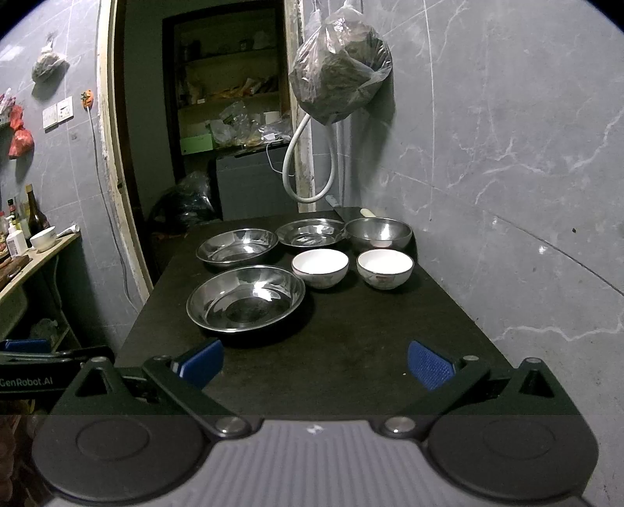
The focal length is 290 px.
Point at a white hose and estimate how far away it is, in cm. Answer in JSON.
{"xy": [293, 194], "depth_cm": 89.7}
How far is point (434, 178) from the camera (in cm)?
40.8
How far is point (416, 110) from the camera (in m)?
0.41
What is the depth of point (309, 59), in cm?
50.3
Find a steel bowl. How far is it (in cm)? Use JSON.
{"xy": [248, 298], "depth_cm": 41.6}
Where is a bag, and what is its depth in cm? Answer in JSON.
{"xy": [343, 64], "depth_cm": 43.7}
